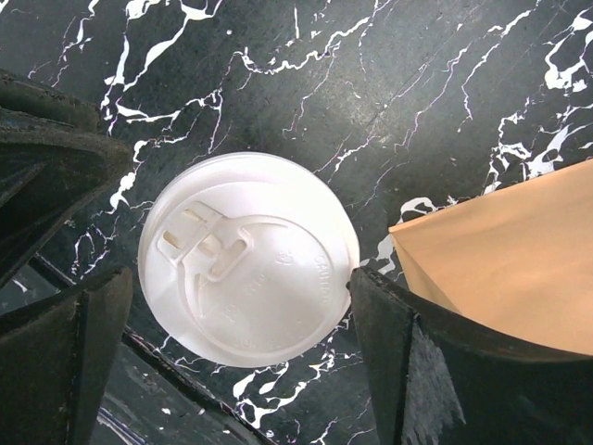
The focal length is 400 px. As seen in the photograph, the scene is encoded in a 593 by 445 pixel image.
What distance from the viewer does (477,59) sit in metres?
0.248

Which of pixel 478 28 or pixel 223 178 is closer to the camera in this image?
pixel 223 178

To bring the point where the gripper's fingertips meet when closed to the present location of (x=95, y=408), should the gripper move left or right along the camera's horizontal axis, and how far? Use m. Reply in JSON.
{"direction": "left", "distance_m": 0.036}

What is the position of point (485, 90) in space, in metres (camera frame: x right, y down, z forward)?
(0.113, -0.079, 0.252)

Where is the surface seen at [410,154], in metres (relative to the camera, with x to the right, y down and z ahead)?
(0.071, -0.043, 0.262)

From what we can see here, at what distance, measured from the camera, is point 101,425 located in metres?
0.315

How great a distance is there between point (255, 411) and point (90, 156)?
0.258 meters

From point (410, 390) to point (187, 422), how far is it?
0.907 ft

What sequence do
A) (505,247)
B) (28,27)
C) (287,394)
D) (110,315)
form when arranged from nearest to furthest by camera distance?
(110,315) → (505,247) → (28,27) → (287,394)

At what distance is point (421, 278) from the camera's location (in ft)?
0.676

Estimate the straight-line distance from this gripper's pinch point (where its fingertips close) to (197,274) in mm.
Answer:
15

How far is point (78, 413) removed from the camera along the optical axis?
0.331 feet

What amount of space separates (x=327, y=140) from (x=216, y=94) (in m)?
0.077

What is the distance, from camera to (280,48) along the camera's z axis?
0.807 ft

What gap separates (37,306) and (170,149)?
18.0 centimetres

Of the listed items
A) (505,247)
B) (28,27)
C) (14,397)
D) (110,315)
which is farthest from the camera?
(28,27)

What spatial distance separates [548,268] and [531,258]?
1.1cm

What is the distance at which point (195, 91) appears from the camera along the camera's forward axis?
0.252 meters

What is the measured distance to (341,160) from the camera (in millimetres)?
263

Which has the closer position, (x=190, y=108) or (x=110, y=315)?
(x=110, y=315)

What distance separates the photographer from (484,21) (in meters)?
0.243

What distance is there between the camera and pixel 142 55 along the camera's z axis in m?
0.246

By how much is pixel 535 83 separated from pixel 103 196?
0.931 ft

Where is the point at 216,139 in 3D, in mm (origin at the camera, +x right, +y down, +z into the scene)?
(-53, -54, 259)

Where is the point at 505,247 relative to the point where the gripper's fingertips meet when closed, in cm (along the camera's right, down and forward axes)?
(11.6, -0.8, 4.3)

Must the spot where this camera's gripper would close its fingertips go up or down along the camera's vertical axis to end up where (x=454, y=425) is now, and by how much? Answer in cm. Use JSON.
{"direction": "down", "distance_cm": 1.9}

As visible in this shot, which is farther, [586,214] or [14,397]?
[586,214]
